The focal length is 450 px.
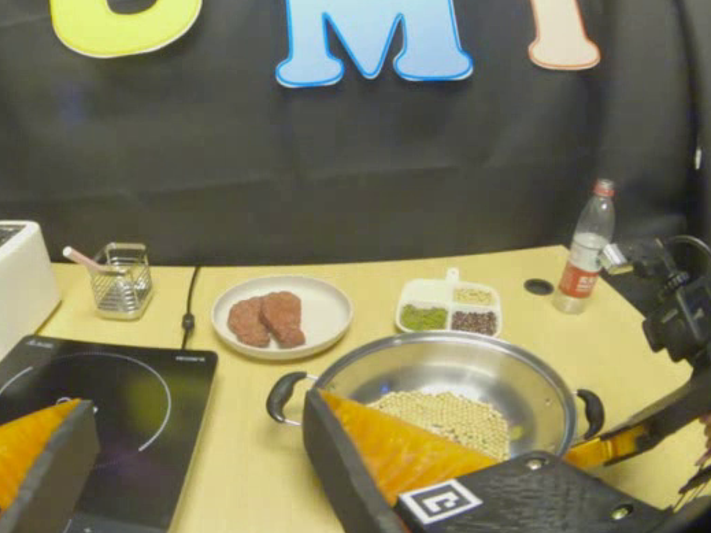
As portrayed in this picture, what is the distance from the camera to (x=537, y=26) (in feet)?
2.52

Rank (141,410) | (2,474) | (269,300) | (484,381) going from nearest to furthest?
(2,474)
(141,410)
(484,381)
(269,300)

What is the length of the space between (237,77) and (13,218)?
1.955 ft

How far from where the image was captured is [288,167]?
79.3cm

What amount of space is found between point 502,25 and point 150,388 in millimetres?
946

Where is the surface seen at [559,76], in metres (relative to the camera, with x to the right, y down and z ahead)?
(0.502, -0.429, 0.831)

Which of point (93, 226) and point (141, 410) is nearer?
point (141, 410)

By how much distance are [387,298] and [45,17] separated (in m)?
0.88

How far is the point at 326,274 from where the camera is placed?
86.1 cm

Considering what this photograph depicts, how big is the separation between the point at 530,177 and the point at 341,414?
912 millimetres

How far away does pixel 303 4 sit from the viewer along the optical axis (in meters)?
0.65

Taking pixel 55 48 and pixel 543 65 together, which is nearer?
pixel 55 48

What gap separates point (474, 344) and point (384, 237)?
0.41 meters

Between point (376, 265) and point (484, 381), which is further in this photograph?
point (376, 265)

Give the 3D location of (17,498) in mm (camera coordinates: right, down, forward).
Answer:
(-77, 78, 76)

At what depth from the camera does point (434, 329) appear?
674mm

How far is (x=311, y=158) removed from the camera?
2.605ft

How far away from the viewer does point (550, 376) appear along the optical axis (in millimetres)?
473

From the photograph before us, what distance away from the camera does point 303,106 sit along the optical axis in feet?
2.43

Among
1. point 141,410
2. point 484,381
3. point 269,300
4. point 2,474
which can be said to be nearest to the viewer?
point 2,474

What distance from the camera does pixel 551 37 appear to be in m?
0.79

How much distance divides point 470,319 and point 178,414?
46.2cm

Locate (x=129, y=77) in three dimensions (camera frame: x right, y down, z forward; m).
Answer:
(-0.392, -0.385, 0.638)
